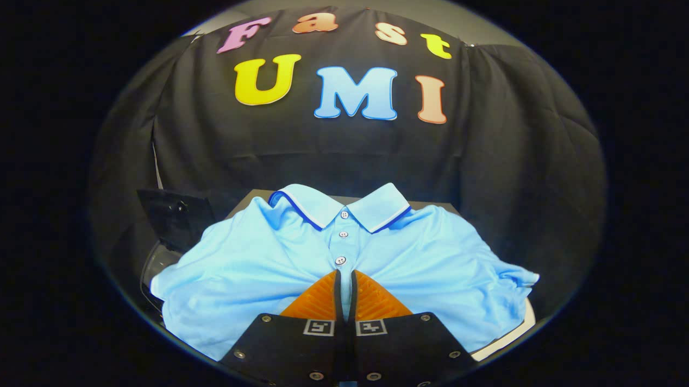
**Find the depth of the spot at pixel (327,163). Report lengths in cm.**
~77.3 cm

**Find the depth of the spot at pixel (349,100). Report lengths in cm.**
~66.5 cm

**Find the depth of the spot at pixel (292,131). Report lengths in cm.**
~70.3 cm

